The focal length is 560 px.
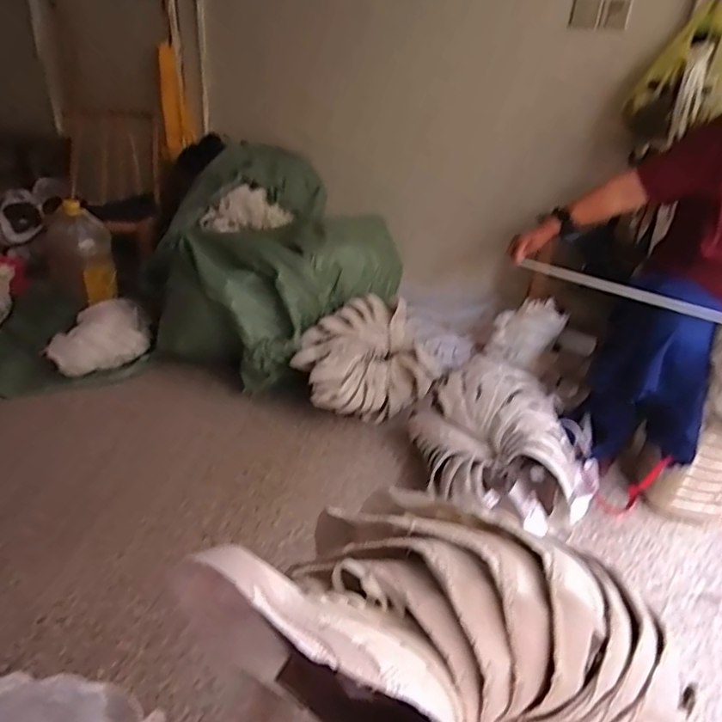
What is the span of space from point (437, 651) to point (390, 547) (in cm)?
8.6

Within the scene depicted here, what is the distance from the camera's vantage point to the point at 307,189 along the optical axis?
1.890m

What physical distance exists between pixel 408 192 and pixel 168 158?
0.964m

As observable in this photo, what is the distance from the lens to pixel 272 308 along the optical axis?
1471 millimetres

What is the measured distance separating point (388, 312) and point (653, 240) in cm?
75.7

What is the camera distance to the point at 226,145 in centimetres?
193.6

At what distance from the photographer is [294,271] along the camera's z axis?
4.825 feet

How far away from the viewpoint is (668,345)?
3.867ft

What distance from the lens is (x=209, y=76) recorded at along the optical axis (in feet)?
6.839

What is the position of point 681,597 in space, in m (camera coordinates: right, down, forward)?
(0.620, 0.459, 1.091)

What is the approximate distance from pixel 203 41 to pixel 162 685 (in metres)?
2.075

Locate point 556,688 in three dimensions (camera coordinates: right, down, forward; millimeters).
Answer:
(139, 233, 401)

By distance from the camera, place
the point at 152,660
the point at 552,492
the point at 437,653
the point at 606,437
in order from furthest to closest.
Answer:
the point at 606,437, the point at 552,492, the point at 152,660, the point at 437,653

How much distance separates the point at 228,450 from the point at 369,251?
26.66 inches

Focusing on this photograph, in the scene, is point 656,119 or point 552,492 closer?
point 552,492

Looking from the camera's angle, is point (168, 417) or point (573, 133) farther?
point (573, 133)

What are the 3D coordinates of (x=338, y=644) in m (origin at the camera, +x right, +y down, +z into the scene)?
(-0.014, 0.171, 0.340)

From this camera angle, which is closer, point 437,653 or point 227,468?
point 437,653

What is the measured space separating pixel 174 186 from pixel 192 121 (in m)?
0.423

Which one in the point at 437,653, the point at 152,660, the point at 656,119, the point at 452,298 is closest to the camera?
the point at 437,653

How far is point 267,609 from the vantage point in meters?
0.326

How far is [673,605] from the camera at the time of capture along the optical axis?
107.7cm

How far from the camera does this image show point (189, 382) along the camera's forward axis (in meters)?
1.601
